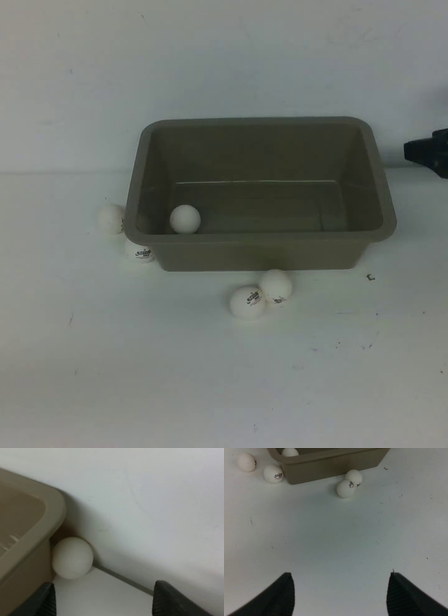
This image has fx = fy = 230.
<question>What's nearer the camera in this picture, pixel (129,574) or the white wall located at (157,506)?</question>
<answer>white wall located at (157,506)</answer>
<question>depth from camera for pixel (175,532)
Give it in millimeters. Digits only.</question>
<answer>160</answer>
<question>Which of pixel (209,610) and pixel (218,528) is the camera farther from?</question>
<answer>pixel (209,610)</answer>
<question>Let me know the depth of pixel (191,466). Give it in millimeters. Digits only.</question>
<answer>118</answer>
<question>how far away is pixel (175,532) from the white wall located at (157,506)
Give it in millimeters. Digits only.</question>
<answer>24</answer>
<question>Guess how far pixel (76,542) is from the lens. Give it in millimeters. Digits only.</question>
<answer>212</answer>
<question>Compute the depth of pixel (64,492) in camera coordinates. Give it in millimeters. Digits only.</question>
<answer>201</answer>
